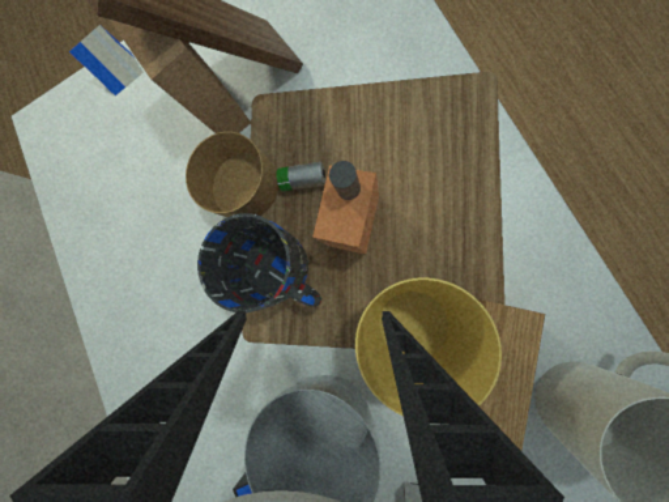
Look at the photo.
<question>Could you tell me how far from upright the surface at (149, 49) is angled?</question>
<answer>90 deg</answer>
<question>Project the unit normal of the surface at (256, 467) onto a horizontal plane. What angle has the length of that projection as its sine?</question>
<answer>86 deg</answer>
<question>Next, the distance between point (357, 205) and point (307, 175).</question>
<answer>3.5 in</answer>
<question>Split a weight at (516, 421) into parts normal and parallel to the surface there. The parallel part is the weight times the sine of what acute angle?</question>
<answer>0 deg</answer>
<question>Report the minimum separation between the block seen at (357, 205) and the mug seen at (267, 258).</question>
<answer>0.8 in</answer>
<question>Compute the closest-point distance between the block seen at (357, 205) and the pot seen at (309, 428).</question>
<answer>4.7 in</answer>
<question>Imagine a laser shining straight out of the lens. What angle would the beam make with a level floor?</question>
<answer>78 deg</answer>
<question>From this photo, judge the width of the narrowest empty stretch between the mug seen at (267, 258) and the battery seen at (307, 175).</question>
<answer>1.7 in</answer>
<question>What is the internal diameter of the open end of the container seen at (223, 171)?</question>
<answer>3.3 in</answer>
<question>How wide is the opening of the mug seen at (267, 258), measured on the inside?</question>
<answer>3.2 in</answer>
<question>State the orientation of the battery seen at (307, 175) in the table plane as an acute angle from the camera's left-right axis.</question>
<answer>5 deg</answer>
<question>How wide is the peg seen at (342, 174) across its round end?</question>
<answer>0.8 in</answer>
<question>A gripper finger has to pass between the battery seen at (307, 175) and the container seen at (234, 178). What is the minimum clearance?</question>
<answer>0.2 in</answer>
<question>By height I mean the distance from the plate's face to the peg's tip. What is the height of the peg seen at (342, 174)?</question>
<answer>1.4 in</answer>
